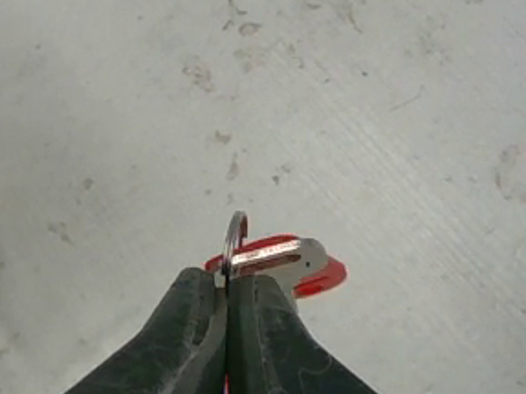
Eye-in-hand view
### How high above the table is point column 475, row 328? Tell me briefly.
It's 0.0 centimetres up.

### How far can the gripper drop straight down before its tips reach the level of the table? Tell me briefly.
I'd estimate 20.0 centimetres.

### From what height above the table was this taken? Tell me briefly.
It's 34.5 centimetres up.

